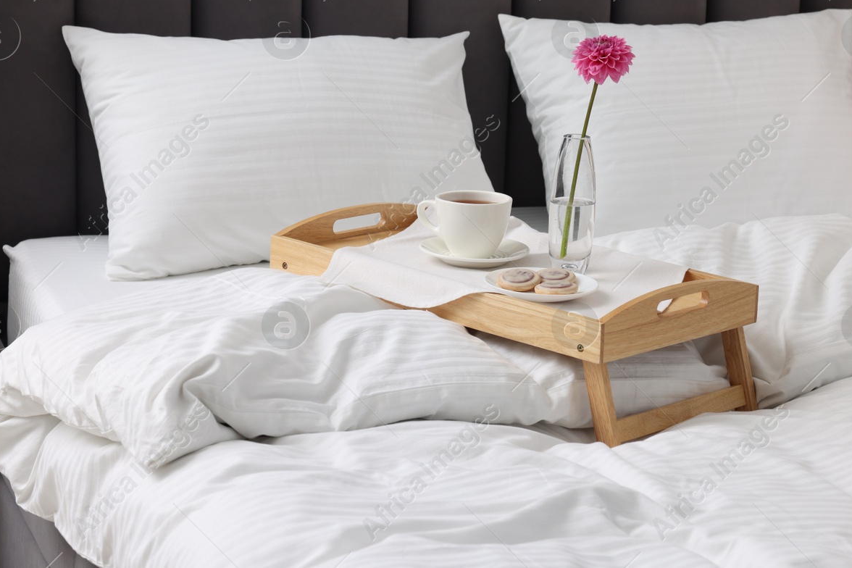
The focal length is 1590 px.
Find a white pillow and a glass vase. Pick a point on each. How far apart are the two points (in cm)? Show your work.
White pillow: at (264, 137), depth ≈ 212.1 cm
Glass vase: at (573, 204), depth ≈ 177.7 cm
Offset in the image plane ≈ 39.0 cm
Depth offset = 212.1 − 177.7 = 34.4 cm
Distance = √(offset in the image plane² + depth offset²) = √(39.0² + 34.4²) = 52.0 cm
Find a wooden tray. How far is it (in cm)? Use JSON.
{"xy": [569, 328], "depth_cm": 162.7}
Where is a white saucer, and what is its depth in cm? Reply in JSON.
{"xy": [533, 297], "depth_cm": 167.6}
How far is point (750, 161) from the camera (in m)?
2.339
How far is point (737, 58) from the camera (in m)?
2.419
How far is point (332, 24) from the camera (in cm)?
242.3
